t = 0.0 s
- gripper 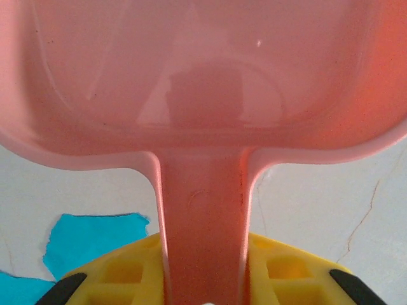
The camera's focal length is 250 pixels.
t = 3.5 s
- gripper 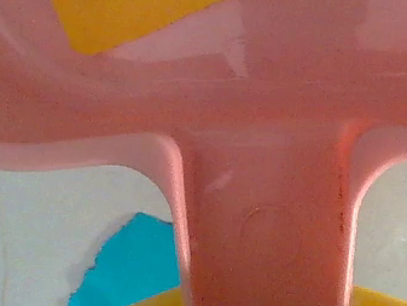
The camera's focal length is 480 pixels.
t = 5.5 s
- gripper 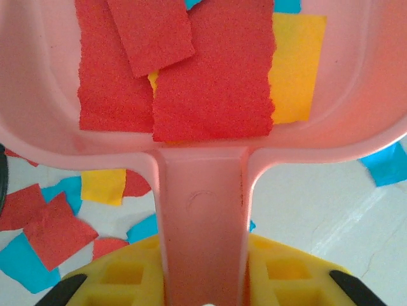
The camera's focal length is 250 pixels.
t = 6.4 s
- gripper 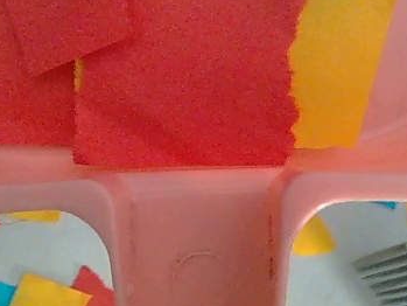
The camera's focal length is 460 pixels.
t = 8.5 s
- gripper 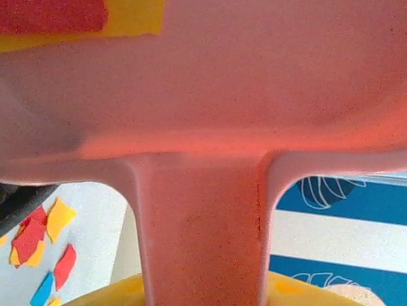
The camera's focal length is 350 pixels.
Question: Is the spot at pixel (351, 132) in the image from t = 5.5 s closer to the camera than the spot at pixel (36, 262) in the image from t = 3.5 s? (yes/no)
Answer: Yes

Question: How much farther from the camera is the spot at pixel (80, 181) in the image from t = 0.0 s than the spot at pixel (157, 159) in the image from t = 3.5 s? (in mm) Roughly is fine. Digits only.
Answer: 62

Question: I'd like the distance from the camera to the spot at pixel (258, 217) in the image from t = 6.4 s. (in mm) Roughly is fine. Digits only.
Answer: 66

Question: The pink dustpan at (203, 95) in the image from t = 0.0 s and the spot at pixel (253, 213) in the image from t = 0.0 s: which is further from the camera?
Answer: spot at pixel (253, 213) in the image from t = 0.0 s

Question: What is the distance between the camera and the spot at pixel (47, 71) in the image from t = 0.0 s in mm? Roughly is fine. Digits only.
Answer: 91

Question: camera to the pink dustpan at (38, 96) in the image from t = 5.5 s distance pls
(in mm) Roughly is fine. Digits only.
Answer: 89

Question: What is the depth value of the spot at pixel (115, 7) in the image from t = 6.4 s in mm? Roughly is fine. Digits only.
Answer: 91

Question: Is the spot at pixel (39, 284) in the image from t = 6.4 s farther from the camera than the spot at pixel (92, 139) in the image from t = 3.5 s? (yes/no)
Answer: Yes

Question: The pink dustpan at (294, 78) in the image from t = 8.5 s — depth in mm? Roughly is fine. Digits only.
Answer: 96

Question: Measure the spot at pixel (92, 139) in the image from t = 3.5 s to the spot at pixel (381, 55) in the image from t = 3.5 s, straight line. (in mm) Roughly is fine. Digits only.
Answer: 61

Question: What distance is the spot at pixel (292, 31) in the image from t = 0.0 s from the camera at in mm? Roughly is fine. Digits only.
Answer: 93

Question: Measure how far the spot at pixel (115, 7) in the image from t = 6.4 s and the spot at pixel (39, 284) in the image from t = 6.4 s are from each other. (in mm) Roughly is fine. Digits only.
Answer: 307

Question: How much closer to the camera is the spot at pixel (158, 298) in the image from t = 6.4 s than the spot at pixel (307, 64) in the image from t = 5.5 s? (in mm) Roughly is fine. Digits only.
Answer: 27

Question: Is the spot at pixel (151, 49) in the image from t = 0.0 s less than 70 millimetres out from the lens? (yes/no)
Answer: No

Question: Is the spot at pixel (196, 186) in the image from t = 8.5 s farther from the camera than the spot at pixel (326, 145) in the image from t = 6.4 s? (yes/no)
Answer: No

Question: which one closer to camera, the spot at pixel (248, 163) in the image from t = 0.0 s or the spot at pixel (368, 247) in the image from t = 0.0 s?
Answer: spot at pixel (248, 163) in the image from t = 0.0 s

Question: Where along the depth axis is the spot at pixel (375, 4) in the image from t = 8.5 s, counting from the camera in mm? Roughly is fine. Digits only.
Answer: 92

